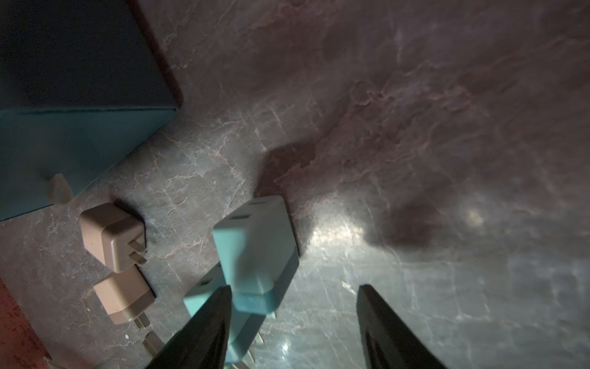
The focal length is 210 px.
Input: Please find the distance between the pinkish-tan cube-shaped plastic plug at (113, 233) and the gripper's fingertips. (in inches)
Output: 6
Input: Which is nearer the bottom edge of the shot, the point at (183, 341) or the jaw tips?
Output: the point at (183, 341)
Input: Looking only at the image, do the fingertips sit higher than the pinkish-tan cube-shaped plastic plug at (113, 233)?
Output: no
